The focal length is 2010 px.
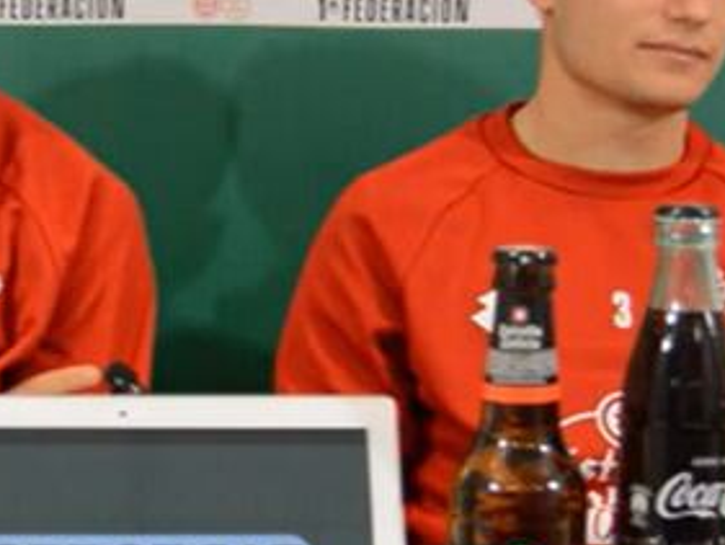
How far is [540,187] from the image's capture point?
7.11 feet

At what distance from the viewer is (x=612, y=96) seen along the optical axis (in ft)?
7.09

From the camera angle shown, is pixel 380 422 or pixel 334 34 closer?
pixel 380 422

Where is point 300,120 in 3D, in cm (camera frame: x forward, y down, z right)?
(249, -19, -8)

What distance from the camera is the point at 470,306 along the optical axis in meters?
2.11

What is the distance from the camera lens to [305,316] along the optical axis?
221 centimetres

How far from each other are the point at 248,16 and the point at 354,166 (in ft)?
0.74

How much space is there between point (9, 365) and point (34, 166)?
227 mm

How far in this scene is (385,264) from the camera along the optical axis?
2.16m

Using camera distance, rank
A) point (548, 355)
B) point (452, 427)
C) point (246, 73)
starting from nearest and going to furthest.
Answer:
point (548, 355) < point (452, 427) < point (246, 73)

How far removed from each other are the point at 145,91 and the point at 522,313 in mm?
1471

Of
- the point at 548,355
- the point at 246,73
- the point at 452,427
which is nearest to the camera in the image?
the point at 548,355

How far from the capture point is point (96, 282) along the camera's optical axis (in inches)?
84.6

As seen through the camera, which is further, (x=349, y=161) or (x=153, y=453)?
(x=349, y=161)

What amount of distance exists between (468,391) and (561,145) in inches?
11.7

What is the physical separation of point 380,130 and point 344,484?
4.63 ft

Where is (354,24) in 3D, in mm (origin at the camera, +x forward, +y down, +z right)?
(2482, -304, -10)

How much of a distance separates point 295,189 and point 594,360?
564 millimetres

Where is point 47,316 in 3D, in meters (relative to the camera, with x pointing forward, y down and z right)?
(2.10, 0.05, -0.33)

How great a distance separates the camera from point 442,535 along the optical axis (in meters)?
2.02

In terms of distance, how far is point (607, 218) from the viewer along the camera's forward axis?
215 centimetres

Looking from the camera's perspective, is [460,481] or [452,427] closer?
[460,481]

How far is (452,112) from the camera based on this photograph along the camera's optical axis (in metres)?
2.52
